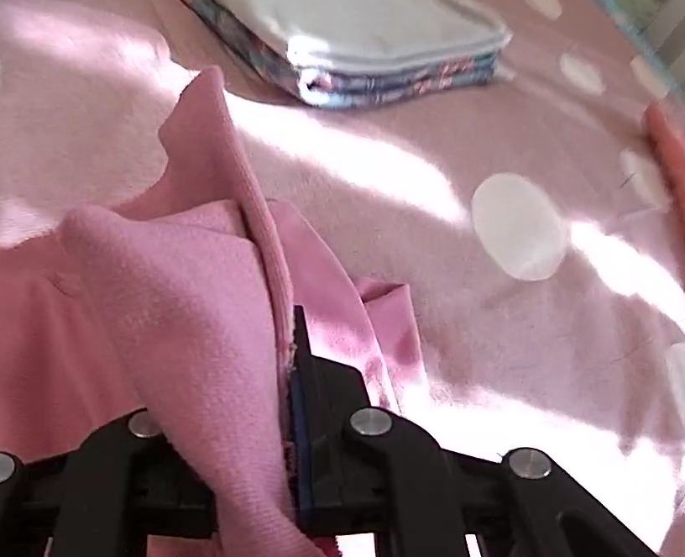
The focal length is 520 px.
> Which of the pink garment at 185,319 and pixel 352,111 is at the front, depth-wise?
The pink garment at 185,319.
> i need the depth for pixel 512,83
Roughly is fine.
~386 mm.
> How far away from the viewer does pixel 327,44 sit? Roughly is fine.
~258 mm.
